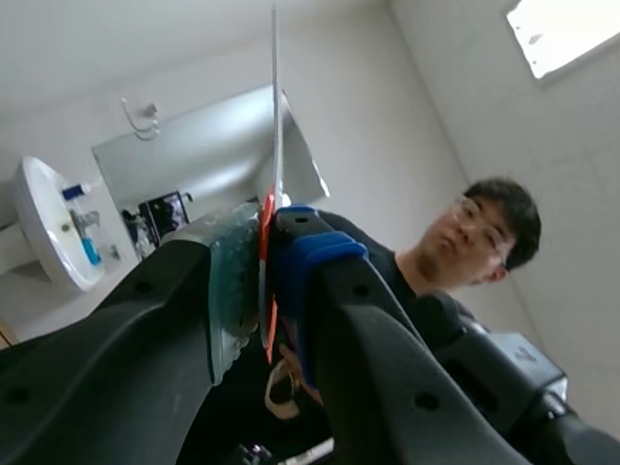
Prompt: Is the surface at (290, 156) at a shallower depth than the surface at (505, 227)? Write 1 for yes and 0 for no.
Response: 0

Prompt: Camera-to-surface at (368, 200) range in metres? Leave out the unit.
Response: 2.49

Prompt: Give me the direct distance from the surface at (88, 128) to the surface at (368, 200). I need it in metres. Leave out the unit.
Response: 1.23

Prompt: If I'm looking through this camera, how far away is the surface at (315, 99) in metres? Leave out the unit.
Response: 2.45

Prompt: Camera distance of the surface at (430, 124) in metres? Leave out the unit.
Response: 2.53

Prompt: what depth is the surface at (88, 128) at
I need it in metres. Leave out the unit.
Response: 2.29

Prompt: Looking at this photo, what's the depth of the surface at (131, 74) in metres? Leave out the unit.
Response: 2.21

